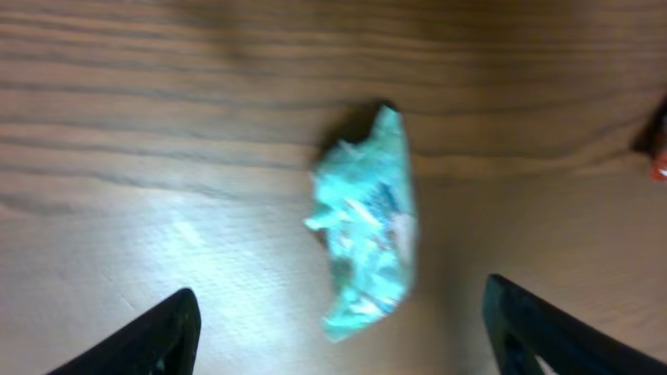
Should the jaws be shifted right to match up with the crinkly teal plastic packet at (365, 214)? Return a boolean.
true
From the tips of the fingers, how far forward along the approach axis is the crinkly teal plastic packet at (365, 214)? A rough figure will do.
approx. 83 mm
